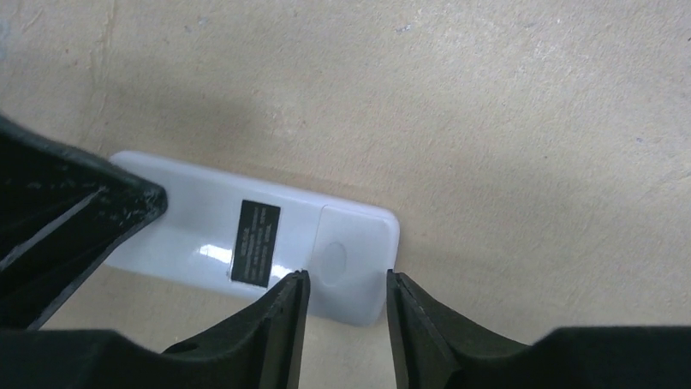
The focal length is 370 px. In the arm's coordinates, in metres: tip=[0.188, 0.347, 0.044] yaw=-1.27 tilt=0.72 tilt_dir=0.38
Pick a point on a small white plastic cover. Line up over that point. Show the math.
Small white plastic cover: at (336, 240)
Spot straight below the gripper: (349, 270)
Offset right in the image ≈ -0.005 m
Offset up in the image ≈ 0.013 m
Image right, in the arm's axes = (cos(yaw), sin(yaw)) = (cos(-1.27), sin(-1.27)) = (0.296, -0.955)
Image up, in the arm's axes = (-sin(yaw), cos(yaw)) = (0.955, 0.296)
Move = offset right × image right + offset up × image up = -0.005 × (0.296, -0.955) + 0.013 × (0.955, 0.296) = (0.011, 0.009) m
Goal = tip + move = (0.188, 0.347) + (0.011, 0.009) = (0.199, 0.356) m
Length of the move = √(0.011² + 0.009²) = 0.014 m
Lined up to begin with (within 0.02 m)? 0.014 < 0.02, so yes
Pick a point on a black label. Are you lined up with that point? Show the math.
Black label: at (258, 216)
Spot straight below the gripper: (349, 270)
Offset right in the image ≈ -0.039 m
Offset up in the image ≈ 0.023 m
Image right, in the arm's axes = (cos(yaw), sin(yaw)) = (cos(-1.27), sin(-1.27)) = (0.296, -0.955)
Image up, in the arm's axes = (-sin(yaw), cos(yaw)) = (0.955, 0.296)
Move = offset right × image right + offset up × image up = -0.039 × (0.296, -0.955) + 0.023 × (0.955, 0.296) = (0.010, 0.044) m
Goal = tip + move = (0.188, 0.347) + (0.010, 0.044) = (0.198, 0.391) m
Length of the move = √(0.010² + 0.044²) = 0.045 m
Lined up (within 0.02 m)? 0.045 ≥ 0.02, so no
